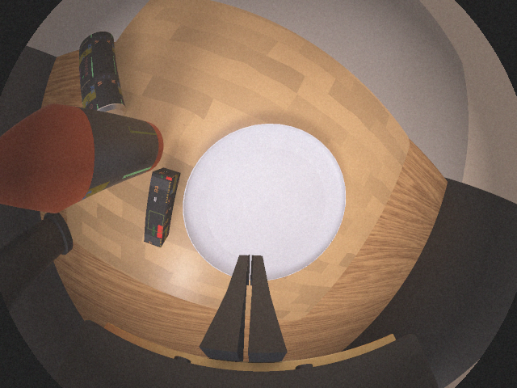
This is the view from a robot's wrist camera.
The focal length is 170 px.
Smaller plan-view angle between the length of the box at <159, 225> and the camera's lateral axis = 70 deg
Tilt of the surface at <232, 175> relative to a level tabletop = 0 deg
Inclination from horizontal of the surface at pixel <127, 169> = 90 deg
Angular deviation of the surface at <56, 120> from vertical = 26 deg
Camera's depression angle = 72 deg
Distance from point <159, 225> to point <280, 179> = 0.152 meters
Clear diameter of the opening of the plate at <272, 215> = 0.209 meters
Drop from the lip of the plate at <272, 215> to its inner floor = 0.013 meters
